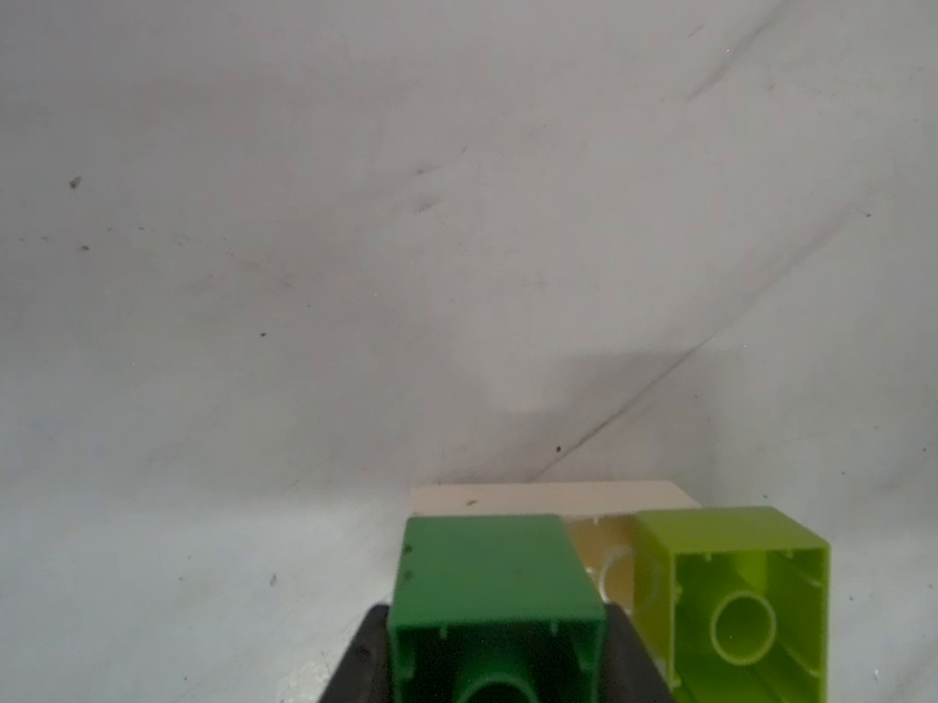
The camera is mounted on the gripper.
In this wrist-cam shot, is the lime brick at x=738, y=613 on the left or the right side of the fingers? Right
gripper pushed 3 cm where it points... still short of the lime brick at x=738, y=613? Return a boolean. False
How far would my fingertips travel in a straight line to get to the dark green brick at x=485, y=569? 0.011 m
